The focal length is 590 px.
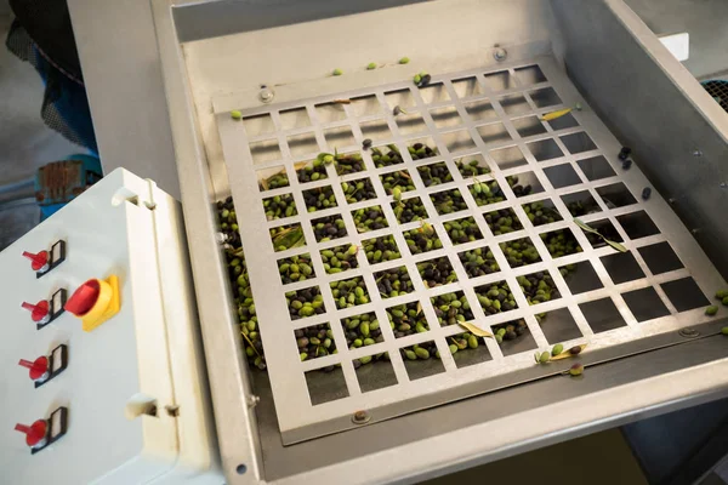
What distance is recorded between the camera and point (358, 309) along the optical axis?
1047 millimetres

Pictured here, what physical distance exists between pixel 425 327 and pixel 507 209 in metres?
0.38

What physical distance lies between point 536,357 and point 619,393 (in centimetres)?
22

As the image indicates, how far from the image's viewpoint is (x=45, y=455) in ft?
2.63

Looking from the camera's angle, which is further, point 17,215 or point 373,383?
point 17,215

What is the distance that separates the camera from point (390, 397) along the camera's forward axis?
3.14 ft

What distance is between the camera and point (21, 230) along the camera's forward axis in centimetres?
250

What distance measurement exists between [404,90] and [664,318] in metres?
0.73

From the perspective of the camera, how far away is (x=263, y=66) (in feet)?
4.45

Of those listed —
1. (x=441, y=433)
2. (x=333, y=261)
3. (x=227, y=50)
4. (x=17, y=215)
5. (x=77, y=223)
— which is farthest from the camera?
(x=17, y=215)

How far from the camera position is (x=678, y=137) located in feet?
3.64

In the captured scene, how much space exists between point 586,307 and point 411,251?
389 mm

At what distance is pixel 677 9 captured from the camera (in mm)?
1556

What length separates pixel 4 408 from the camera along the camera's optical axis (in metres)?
0.88

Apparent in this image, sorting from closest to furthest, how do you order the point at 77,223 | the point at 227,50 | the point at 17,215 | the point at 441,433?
the point at 441,433 < the point at 77,223 < the point at 227,50 < the point at 17,215

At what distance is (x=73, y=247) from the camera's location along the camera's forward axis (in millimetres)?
925

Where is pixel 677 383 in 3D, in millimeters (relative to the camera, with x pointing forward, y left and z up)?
(789, -420, -189)

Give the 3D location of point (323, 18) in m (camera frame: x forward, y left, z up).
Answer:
(1.40, 0.10, 0.53)

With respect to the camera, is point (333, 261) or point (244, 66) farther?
point (244, 66)

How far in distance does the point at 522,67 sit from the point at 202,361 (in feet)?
3.29

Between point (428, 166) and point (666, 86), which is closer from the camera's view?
point (666, 86)

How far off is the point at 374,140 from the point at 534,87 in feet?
1.28

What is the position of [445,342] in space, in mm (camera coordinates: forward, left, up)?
(1029, -143, -175)
